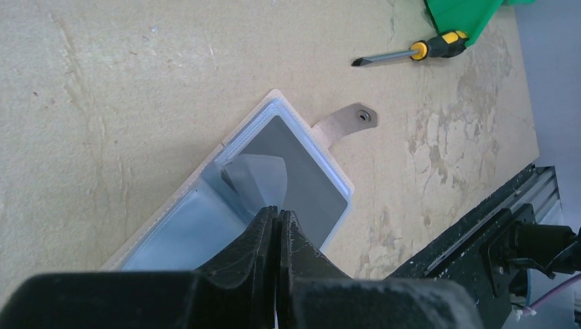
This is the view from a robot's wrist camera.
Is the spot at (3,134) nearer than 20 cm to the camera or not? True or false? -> True.
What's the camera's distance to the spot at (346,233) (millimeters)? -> Around 238 mm.
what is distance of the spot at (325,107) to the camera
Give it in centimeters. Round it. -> I'd say 23 cm.
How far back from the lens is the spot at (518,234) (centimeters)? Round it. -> I'd estimate 40 cm.
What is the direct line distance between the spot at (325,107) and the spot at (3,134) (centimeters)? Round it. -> Close to 19 cm.
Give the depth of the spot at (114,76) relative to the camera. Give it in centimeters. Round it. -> Maybe 15 cm.
